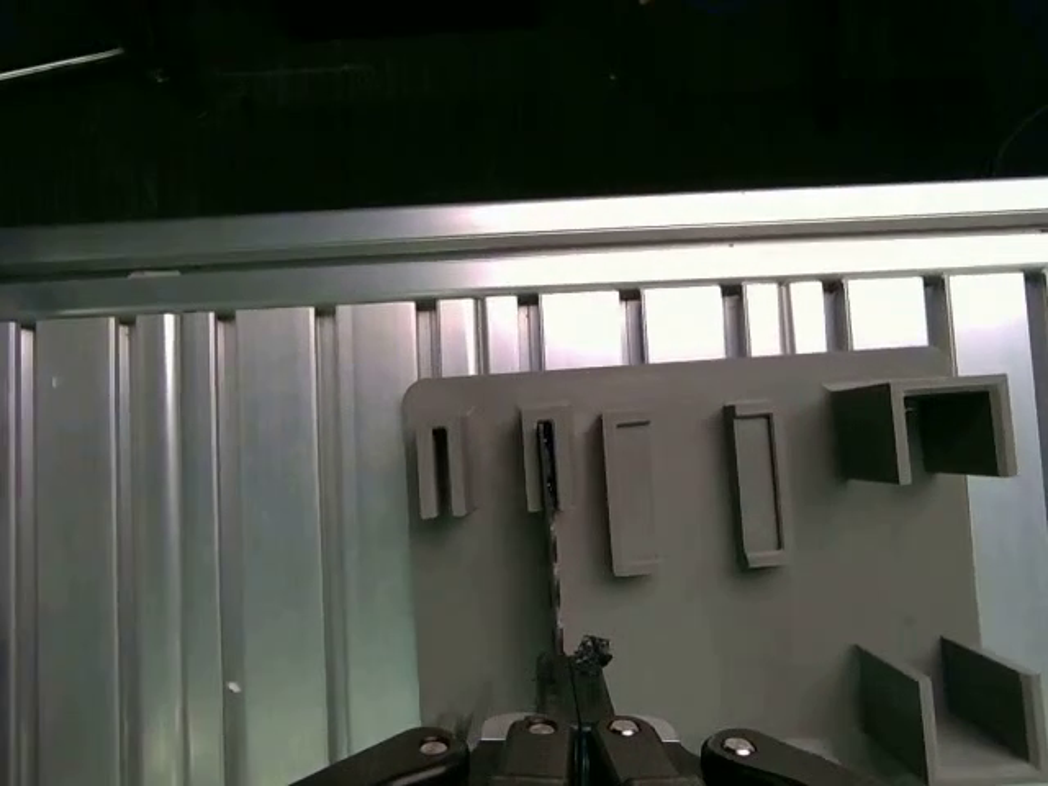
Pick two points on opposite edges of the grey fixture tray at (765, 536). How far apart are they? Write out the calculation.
Actual size ≈ 20.7 cm
Edges: (416, 597), (972, 564)
Apparent size = √((972 - 416)² + (597 - 564)²) = 557 px
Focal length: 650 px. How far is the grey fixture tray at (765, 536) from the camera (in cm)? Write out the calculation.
Depth = focal length × actual size / apparent size = 650 × 20.7 / 557 = 24.2 cm
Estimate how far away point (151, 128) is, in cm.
104.0
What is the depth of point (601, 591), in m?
0.24
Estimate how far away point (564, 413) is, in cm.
22.8
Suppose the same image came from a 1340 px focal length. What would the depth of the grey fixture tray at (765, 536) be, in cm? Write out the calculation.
Depth = focal length × actual size / apparent size = 1340 × 20.7 / 557 = 49.8 cm
